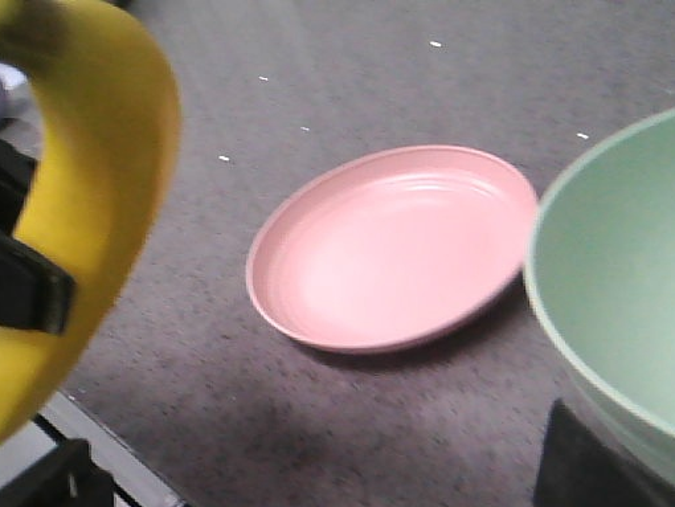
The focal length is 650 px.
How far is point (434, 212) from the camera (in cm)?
46.7
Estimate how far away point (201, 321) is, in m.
0.474
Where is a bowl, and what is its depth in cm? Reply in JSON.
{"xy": [630, 272], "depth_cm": 31.9}
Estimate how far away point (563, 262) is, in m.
0.293
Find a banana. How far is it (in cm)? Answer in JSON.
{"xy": [97, 72], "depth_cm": 16.5}
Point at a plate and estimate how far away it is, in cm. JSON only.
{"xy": [400, 241], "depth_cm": 46.0}
